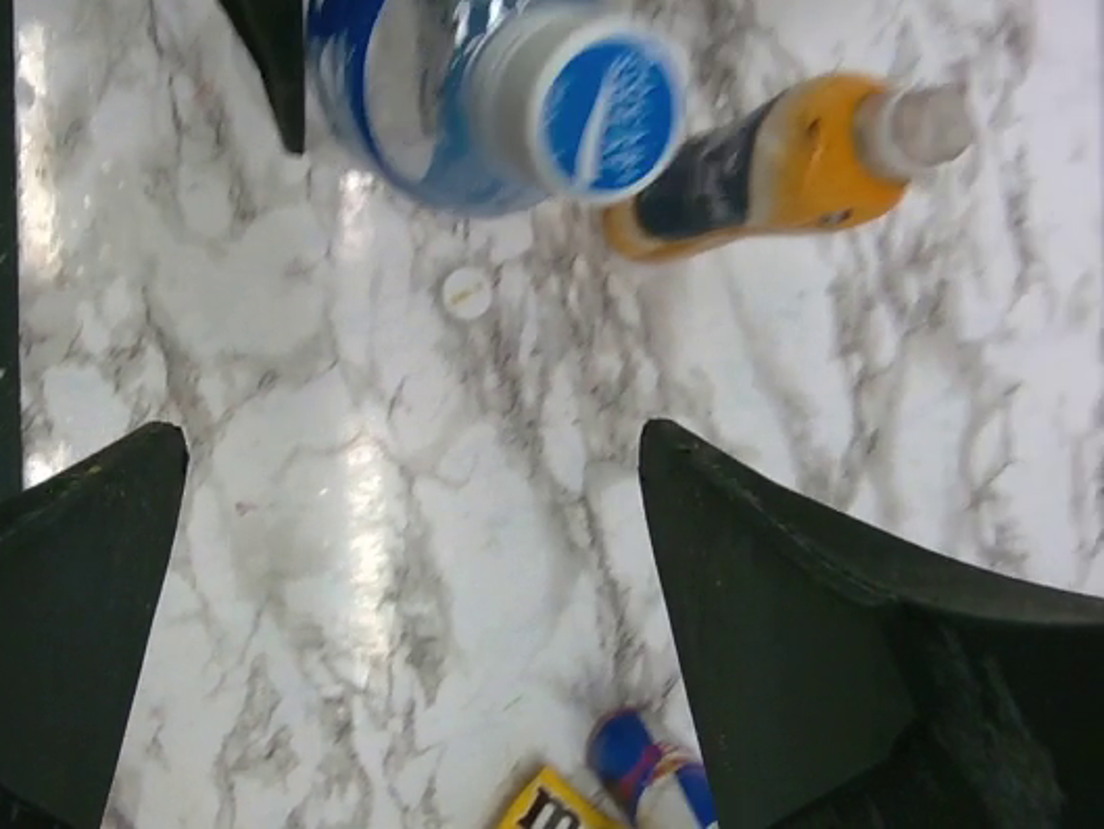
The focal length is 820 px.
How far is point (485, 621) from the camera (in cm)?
46.6
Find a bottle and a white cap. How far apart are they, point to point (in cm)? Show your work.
Bottle: at (823, 159), depth ≈ 30.5 cm
White cap: at (572, 88), depth ≈ 12.4 cm
Offset across the image ≈ 12.6 cm
Depth offset = 30.5 - 12.4 = 18.1 cm
Distance = √(offset across the image² + depth offset²) = √(12.6² + 18.1²) = 22.1 cm
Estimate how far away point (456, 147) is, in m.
0.160
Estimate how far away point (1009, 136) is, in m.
0.552
